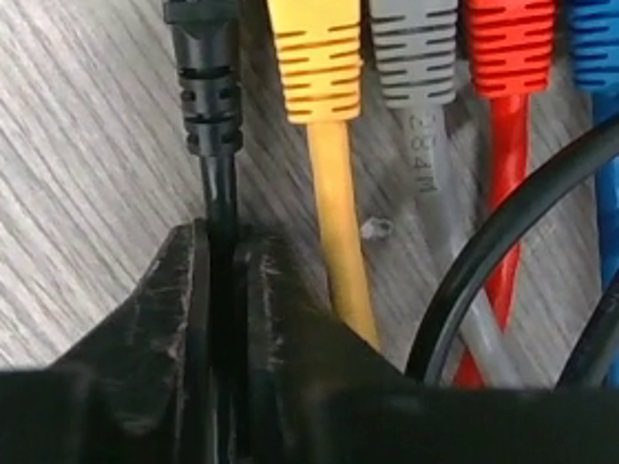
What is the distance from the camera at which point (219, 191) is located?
5.29 inches

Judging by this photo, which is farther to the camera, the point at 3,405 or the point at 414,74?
the point at 414,74

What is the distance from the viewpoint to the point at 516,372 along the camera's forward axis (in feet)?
0.50

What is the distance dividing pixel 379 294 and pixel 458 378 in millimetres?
19

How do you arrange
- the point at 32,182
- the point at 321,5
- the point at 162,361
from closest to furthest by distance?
the point at 162,361 → the point at 321,5 → the point at 32,182

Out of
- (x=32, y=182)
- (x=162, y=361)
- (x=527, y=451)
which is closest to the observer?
(x=527, y=451)

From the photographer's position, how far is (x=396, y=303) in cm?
15.7

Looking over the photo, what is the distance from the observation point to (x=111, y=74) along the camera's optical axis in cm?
13.8

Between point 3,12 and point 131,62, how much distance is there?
2.2cm

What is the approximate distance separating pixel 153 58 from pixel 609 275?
0.265ft

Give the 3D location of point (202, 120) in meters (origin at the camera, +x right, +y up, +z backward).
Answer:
(-0.016, 0.017, -0.129)

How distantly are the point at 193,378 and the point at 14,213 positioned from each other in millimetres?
63

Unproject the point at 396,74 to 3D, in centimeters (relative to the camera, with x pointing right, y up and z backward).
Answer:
(1.3, 2.3, -12.6)

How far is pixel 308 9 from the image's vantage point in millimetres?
118

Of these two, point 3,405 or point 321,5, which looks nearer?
point 3,405

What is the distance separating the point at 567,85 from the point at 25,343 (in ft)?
0.34

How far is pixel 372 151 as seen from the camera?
145 mm

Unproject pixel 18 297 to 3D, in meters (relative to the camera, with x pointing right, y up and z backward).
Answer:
(-0.052, -0.011, -0.153)

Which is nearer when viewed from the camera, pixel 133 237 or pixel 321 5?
pixel 321 5

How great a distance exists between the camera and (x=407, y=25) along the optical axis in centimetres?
12.1

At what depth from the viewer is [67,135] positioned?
5.57 inches

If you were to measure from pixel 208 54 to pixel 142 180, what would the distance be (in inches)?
1.21

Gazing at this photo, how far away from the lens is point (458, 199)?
0.14m
